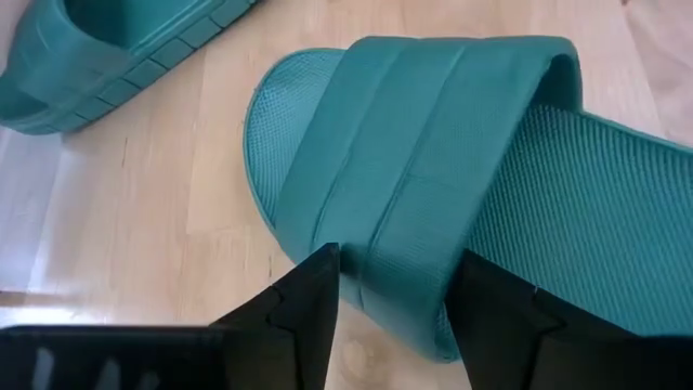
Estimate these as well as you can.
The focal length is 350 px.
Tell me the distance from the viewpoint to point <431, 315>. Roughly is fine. Approximately 9 centimeters.
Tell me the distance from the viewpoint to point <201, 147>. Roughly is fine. Approximately 22 centimeters.
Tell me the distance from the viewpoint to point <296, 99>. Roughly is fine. Approximately 17 centimeters.
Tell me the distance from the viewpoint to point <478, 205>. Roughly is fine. Approximately 9 centimeters.
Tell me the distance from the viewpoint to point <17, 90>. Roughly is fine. Approximately 27 centimeters.
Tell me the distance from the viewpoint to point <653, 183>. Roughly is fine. Approximately 10 centimeters.
